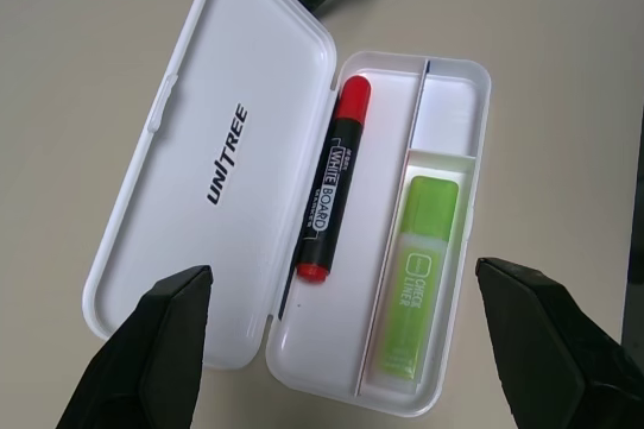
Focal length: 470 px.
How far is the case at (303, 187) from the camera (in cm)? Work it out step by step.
Actual size ~ 16.8 cm
Edges: (138, 143), (468, 232)
Size in the image = sqrt((468 - 138)**2 + (232 - 143)**2) = 342 px
Depth = focal length * actual size / size in the image = 470 * 16.8 / 342 = 23.1 cm
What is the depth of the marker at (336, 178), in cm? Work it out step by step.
Actual size ~ 1.9 cm
Edges: (316, 174), (349, 182)
Size in the image = sqrt((349 - 316)**2 + (182 - 174)**2) = 34 px
Depth = focal length * actual size / size in the image = 470 * 1.9 / 34 = 26.3 cm
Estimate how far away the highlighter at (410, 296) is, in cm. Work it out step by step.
Actual size ~ 11.1 cm
Edges: (392, 388), (434, 178)
Size in the image = sqrt((434 - 392)**2 + (388 - 178)**2) = 214 px
Depth = focal length * actual size / size in the image = 470 * 11.1 / 214 = 24.4 cm
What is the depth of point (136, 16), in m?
0.329
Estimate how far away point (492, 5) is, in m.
0.294
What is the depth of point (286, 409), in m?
0.233
